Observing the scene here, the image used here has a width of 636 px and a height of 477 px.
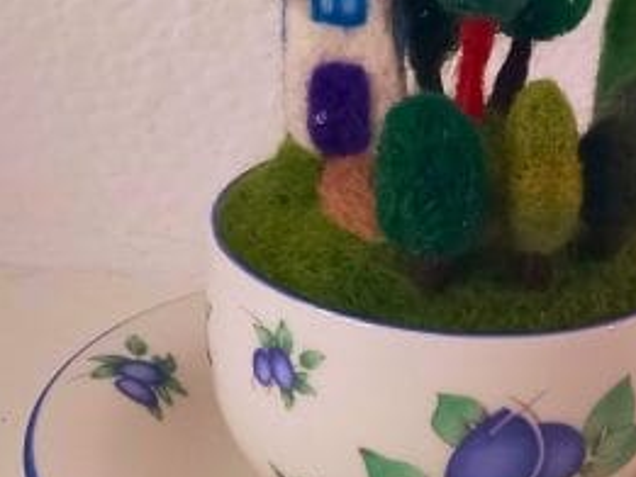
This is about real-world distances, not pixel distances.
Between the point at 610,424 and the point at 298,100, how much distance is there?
114 millimetres

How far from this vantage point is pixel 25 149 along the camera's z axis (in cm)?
57

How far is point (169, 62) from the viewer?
1.78 ft

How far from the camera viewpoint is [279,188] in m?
0.38

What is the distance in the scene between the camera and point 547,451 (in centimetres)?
35

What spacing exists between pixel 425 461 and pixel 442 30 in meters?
0.11

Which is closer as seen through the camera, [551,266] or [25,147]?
[551,266]

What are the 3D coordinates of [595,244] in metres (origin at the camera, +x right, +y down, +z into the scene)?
(0.07, 0.00, 0.34)

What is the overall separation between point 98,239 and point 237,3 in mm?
121

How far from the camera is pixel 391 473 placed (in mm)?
353

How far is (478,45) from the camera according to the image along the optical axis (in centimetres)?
34

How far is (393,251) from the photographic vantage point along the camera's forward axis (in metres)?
0.34

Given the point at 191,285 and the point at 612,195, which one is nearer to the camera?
the point at 612,195

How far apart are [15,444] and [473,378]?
7.4 inches

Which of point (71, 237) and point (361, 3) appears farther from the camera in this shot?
point (71, 237)

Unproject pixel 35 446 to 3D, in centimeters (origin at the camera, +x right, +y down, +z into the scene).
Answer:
(-8, 6, 40)

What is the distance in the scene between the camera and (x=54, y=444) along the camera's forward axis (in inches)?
16.0

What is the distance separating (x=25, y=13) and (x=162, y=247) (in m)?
0.11

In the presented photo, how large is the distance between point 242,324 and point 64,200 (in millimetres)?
232

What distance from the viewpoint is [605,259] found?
348 millimetres

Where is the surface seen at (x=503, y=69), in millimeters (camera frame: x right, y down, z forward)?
(49, -45, 367)
